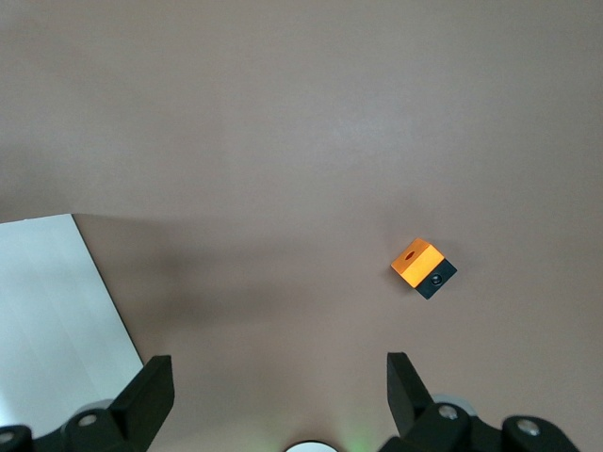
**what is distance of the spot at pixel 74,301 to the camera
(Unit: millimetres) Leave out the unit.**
584

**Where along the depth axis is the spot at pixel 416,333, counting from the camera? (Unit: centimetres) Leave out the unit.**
68.8

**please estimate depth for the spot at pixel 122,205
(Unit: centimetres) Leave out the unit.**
66.1

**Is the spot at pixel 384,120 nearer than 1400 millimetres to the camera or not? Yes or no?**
Yes

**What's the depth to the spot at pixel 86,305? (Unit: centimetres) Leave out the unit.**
60.7

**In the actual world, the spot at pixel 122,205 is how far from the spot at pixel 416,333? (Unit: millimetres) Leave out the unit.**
595

